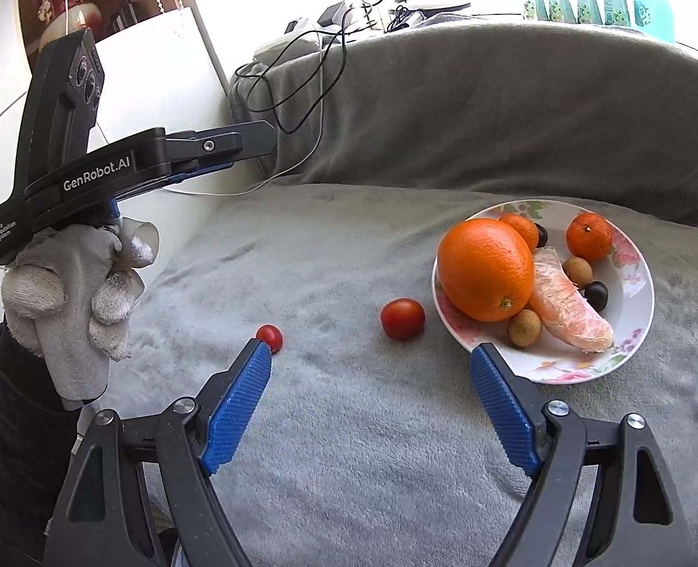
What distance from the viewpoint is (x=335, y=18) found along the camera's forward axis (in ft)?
1.142

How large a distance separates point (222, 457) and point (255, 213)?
0.419 metres

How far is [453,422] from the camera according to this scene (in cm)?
16.7

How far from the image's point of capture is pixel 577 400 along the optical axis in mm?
143

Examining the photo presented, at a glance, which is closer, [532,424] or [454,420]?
[532,424]

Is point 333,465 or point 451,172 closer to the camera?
point 333,465

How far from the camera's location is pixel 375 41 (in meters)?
0.270

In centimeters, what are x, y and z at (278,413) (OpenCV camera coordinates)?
(-5.3, 9.7, 20.8)

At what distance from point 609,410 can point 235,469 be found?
0.258 metres

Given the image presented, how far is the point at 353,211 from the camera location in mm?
362

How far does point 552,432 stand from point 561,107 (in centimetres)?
31.0

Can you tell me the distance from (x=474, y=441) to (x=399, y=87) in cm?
35.4

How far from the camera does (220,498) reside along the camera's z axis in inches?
6.51

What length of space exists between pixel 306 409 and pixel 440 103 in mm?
332

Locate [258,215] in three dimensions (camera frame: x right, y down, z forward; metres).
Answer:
(-0.137, -0.101, 0.436)

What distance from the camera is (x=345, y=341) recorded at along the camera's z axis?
240 millimetres

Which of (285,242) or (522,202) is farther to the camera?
(285,242)

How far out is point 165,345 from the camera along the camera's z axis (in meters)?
0.300

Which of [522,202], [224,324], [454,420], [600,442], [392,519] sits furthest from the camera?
[224,324]

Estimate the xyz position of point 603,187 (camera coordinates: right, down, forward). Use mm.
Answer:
(281, -102, 236)

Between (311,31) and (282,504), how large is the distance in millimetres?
507

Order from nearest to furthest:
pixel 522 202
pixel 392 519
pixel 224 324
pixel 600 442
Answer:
1. pixel 600 442
2. pixel 392 519
3. pixel 522 202
4. pixel 224 324

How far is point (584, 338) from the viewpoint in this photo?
140mm
